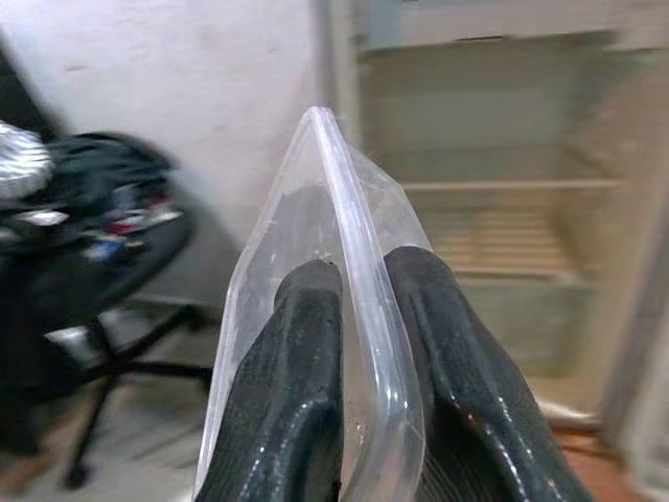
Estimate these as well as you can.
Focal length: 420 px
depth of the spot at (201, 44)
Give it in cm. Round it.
99 cm
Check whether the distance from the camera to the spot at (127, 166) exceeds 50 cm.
yes
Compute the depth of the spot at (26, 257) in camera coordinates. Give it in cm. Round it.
79 cm
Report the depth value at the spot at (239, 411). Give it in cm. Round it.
6 cm
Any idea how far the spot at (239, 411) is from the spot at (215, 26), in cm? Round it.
107 cm
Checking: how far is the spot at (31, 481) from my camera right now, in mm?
954 mm
